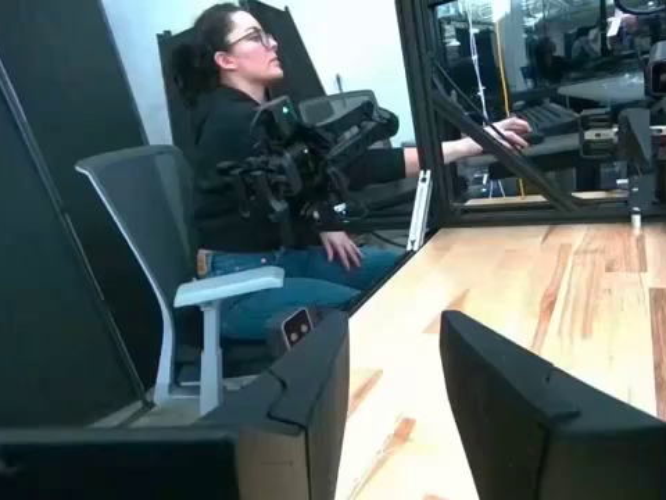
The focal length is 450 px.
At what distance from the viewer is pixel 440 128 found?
2.404 ft

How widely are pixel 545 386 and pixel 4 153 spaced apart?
1.575m

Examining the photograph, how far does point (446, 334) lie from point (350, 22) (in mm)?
2311

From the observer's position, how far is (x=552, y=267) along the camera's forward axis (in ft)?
1.809

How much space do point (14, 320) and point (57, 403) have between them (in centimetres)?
28.1

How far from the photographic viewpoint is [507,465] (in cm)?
7.0

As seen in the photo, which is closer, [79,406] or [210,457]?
[210,457]

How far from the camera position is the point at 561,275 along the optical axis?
526 millimetres

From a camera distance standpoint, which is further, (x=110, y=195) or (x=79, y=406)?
(x=79, y=406)

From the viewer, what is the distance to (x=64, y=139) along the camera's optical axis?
4.658 feet

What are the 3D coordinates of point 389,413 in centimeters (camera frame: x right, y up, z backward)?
(4.6, -13.3, -36.7)

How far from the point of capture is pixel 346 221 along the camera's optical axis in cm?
89.9

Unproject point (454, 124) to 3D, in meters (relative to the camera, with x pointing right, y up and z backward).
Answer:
(0.195, 0.200, -0.714)

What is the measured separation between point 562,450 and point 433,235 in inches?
28.74

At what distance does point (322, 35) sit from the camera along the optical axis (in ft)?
7.111

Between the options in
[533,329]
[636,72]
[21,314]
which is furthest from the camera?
[21,314]

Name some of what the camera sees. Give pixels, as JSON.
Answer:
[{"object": "person", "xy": [249, 142]}]

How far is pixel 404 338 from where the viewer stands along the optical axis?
472 mm
